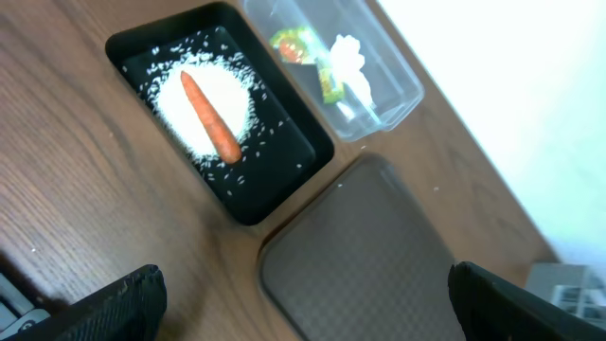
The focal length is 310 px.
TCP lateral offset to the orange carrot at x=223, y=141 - Left by 0.10 meters.
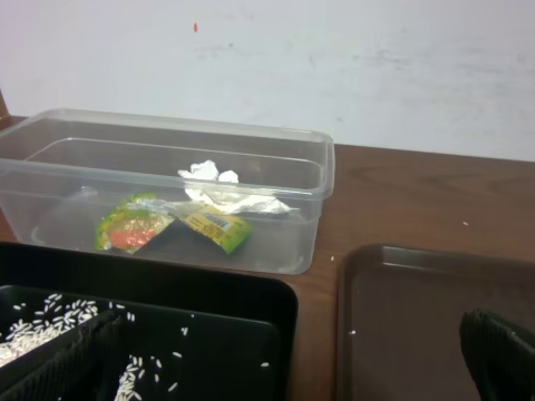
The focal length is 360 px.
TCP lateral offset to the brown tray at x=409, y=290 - Right by 0.11 meters.
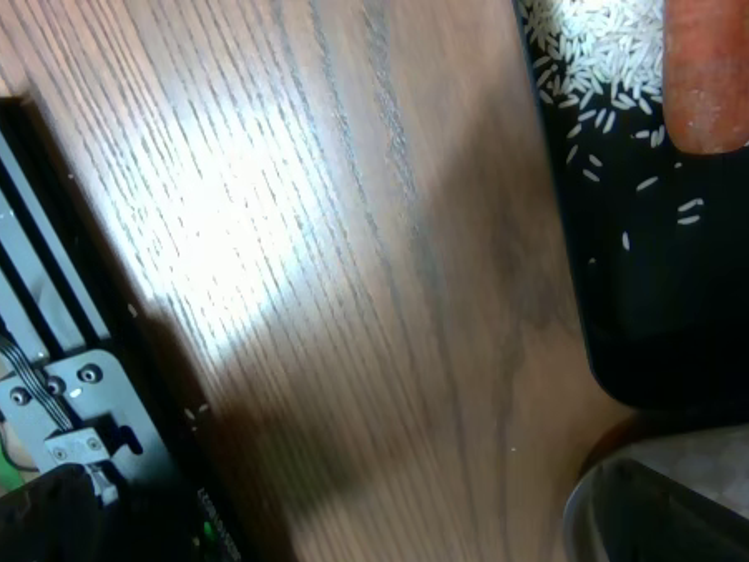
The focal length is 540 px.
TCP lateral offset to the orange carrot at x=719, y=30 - Right by 0.11 meters.
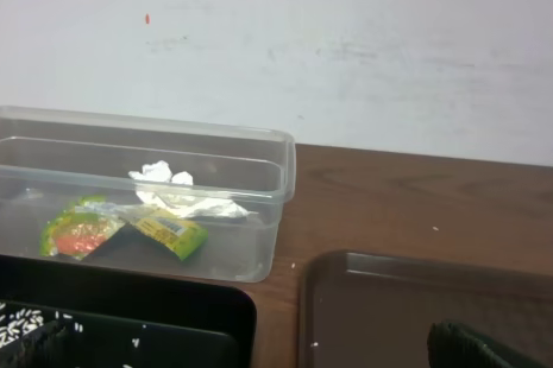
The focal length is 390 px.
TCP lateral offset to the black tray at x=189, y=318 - Left by 0.04 meters.
